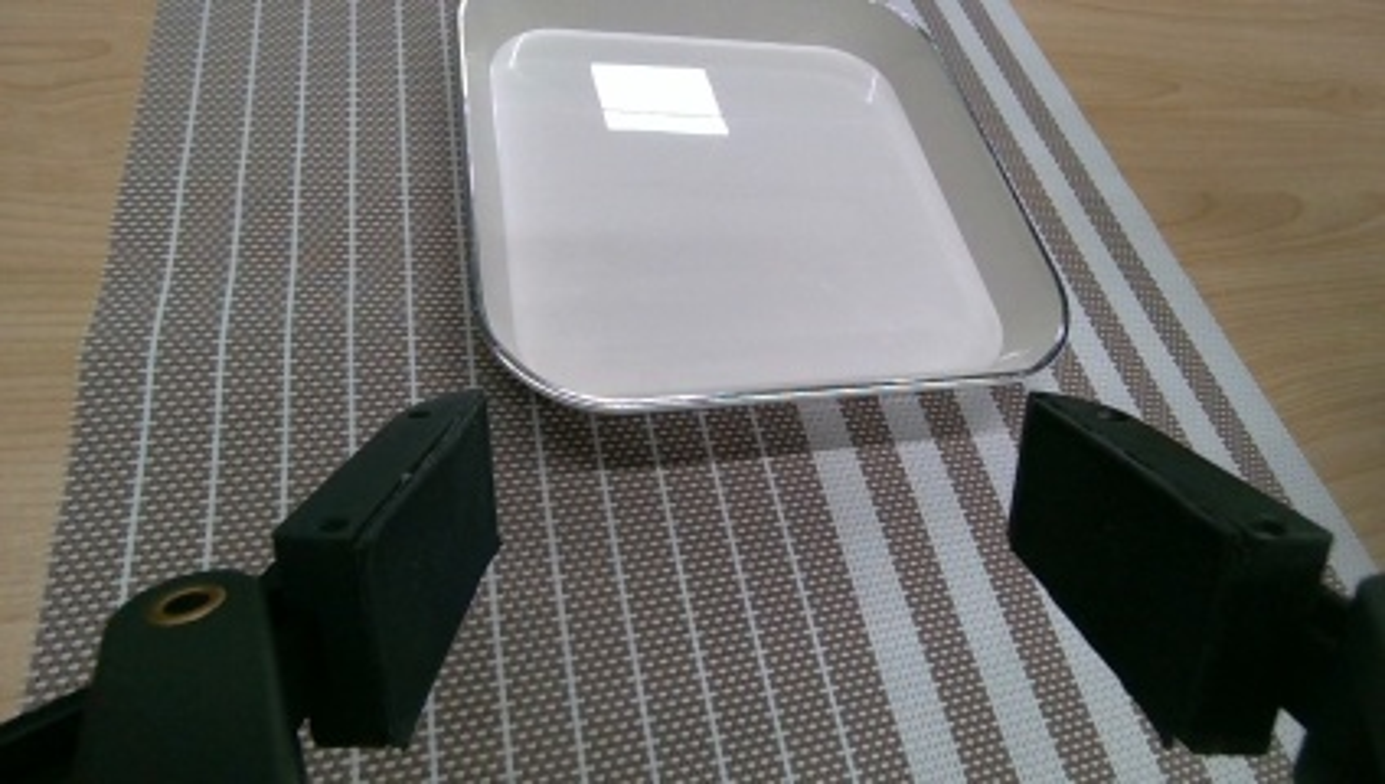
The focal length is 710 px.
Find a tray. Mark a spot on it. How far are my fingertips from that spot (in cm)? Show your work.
Where the fingertips would meet: at (753, 439), depth ≈ 11.4 cm
Tray: at (743, 197), depth ≈ 20.5 cm
Ahead = object depth - fingertip depth = 20.5 - 11.4 = 9.1 cm
Right of the fingertips ≈ 0.5 cm
Down from the fingertips ≈ -6.4 cm
Distance = √(ahead² + right² + down²) = √(9.1² + 0.5² + (-6.4)²) = 11.1 cm
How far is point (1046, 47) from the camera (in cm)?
28.3
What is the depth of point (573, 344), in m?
0.169
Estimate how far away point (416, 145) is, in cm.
18.9
